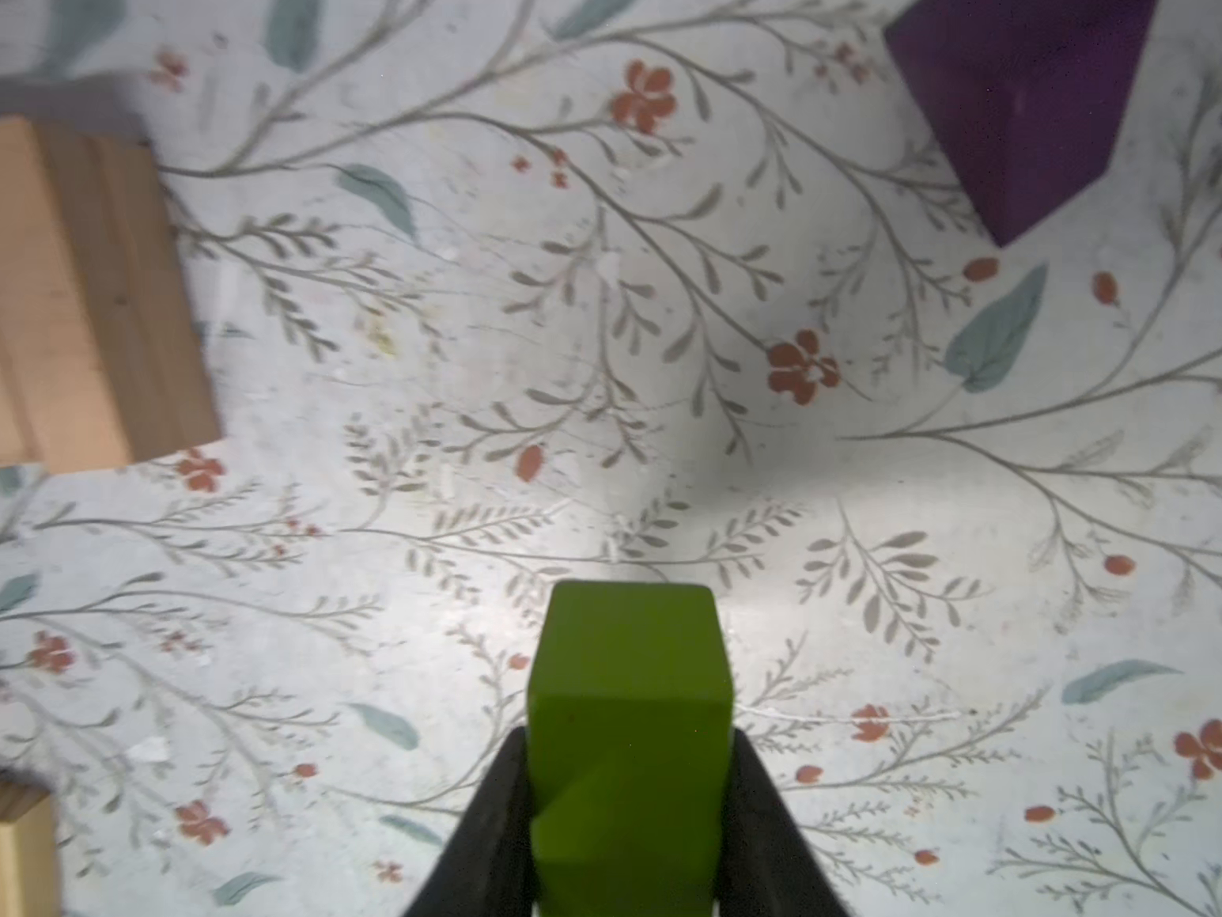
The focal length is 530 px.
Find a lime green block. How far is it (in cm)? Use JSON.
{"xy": [628, 708], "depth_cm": 7.4}
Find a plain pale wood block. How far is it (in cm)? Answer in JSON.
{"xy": [11, 879], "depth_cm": 18.4}
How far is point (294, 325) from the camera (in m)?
0.151
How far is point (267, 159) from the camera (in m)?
0.143
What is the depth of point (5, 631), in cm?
17.9
